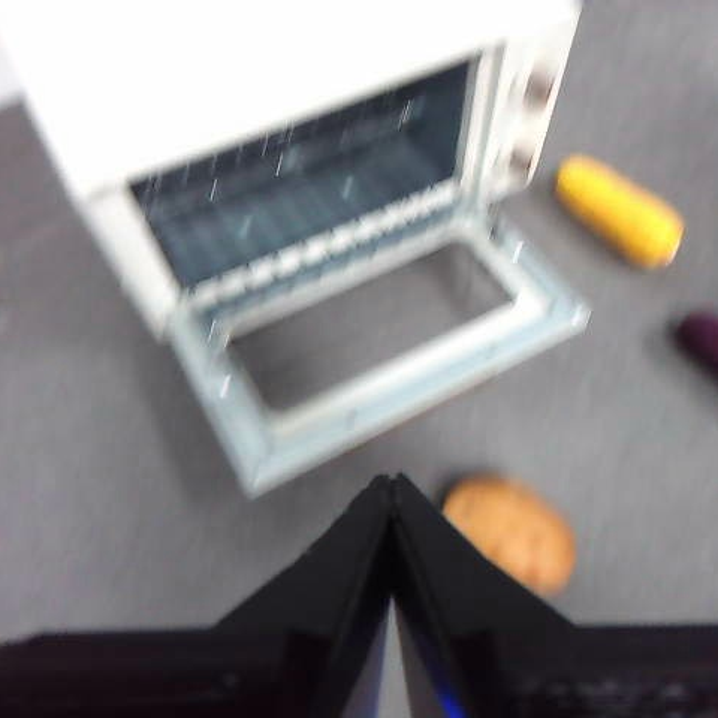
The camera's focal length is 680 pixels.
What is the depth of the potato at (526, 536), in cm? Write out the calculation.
Physical size ~ 11.1 cm
Endpoints: (450, 477), (572, 572)
Apparent size = sqrt((572 - 450)**2 + (572 - 477)**2) = 155 px
Distance = focal length * physical size / apparent size = 680 * 11.1 / 155 = 48.7 cm
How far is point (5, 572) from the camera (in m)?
0.486
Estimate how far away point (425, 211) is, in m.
0.586
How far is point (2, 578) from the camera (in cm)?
48.4
